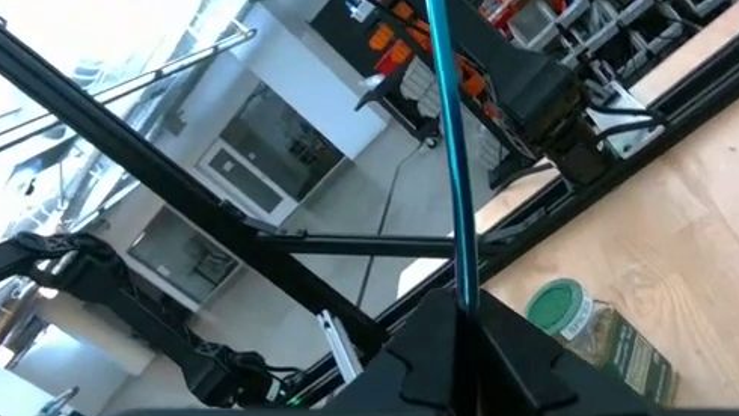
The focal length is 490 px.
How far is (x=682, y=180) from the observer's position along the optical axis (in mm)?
429

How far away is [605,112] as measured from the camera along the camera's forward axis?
51.8cm

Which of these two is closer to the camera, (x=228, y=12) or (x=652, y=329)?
(x=652, y=329)

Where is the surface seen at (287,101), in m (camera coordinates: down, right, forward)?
(-1.062, -0.812, 5.008)

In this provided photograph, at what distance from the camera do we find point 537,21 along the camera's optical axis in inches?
75.30

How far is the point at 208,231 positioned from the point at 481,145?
2.42m

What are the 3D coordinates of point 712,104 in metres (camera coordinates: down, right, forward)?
(-0.101, 0.334, 0.450)

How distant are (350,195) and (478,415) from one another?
504.0 cm

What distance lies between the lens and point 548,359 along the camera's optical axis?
2.67 inches

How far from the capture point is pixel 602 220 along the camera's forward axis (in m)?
0.48

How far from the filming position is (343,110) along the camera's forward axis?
4995mm

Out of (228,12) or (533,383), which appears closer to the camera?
(533,383)

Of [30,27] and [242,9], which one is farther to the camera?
[242,9]

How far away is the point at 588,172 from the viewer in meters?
0.51

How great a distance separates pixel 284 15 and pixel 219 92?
998mm

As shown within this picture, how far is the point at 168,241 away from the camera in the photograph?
5209 millimetres

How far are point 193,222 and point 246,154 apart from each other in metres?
4.65

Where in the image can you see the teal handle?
(450, 116)
